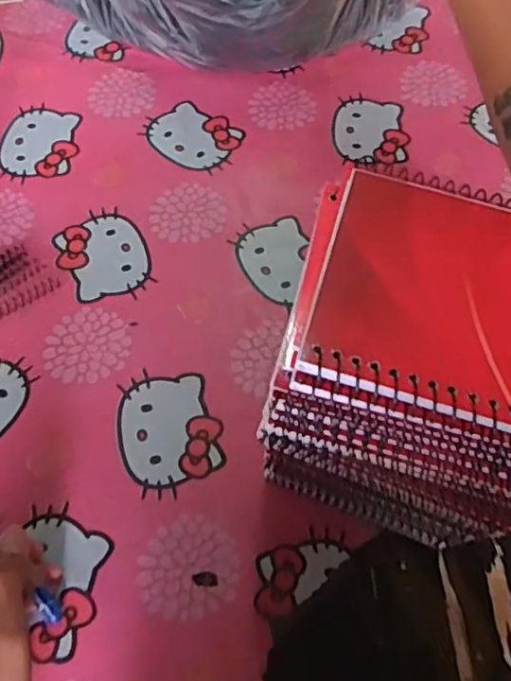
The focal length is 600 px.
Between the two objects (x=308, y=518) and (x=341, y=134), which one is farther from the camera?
(x=341, y=134)

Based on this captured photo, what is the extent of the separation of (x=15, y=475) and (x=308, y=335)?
1.110ft

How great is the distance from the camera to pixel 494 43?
350mm

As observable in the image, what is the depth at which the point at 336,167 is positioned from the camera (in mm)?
548

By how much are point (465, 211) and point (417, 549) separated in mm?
301

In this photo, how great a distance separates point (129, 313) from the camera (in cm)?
50.4

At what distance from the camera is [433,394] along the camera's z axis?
0.197 metres

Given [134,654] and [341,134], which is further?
[341,134]

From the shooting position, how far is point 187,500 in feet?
1.511

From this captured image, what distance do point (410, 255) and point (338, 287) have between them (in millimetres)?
29

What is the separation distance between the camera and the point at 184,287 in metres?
0.513

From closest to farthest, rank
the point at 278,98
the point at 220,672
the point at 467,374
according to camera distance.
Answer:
1. the point at 467,374
2. the point at 220,672
3. the point at 278,98

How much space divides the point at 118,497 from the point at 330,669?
17.7 cm

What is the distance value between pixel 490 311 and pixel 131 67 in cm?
51.5

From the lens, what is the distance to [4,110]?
1.871 feet

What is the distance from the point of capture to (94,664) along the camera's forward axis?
430mm

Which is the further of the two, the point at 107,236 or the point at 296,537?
the point at 107,236

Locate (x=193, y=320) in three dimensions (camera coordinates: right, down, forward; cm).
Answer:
(-5.1, -2.1, 50.4)

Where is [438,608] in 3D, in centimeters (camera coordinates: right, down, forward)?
(12.3, 17.3, 44.4)

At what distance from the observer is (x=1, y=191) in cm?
54.1

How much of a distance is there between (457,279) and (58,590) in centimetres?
35.1

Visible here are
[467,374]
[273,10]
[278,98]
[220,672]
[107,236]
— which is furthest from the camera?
[278,98]

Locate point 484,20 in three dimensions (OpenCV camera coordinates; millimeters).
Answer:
(145, -201, 348)
